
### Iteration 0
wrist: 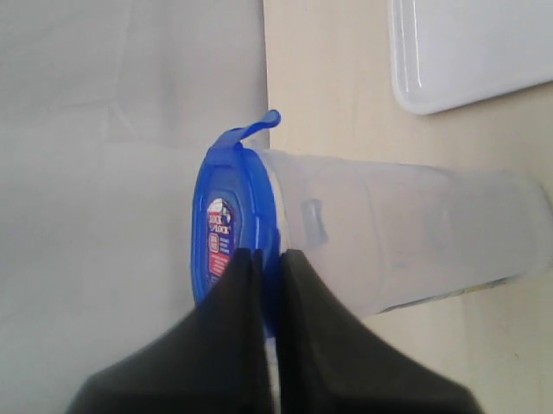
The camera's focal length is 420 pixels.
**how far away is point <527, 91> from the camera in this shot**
about 0.24 meters

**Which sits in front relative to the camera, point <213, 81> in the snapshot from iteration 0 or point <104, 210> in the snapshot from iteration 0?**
point <104, 210> in the snapshot from iteration 0


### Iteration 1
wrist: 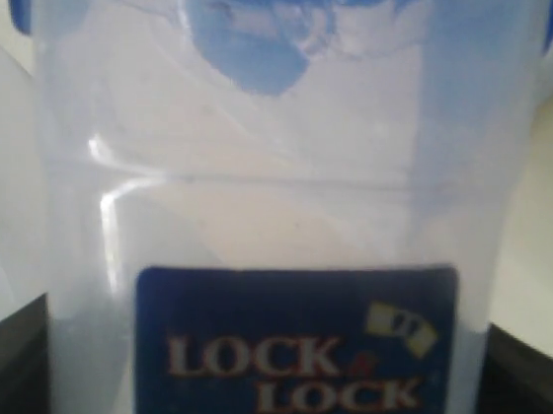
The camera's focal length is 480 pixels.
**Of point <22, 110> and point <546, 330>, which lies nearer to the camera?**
point <546, 330>

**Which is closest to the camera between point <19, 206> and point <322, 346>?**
point <322, 346>

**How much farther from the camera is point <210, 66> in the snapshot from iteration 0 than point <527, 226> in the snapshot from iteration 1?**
0.30 meters

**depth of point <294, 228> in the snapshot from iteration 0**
about 0.14 meters

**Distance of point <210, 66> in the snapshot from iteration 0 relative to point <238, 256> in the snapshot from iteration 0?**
about 0.42 meters

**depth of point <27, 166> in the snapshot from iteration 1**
about 0.47 meters

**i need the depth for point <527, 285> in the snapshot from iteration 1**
about 0.22 meters

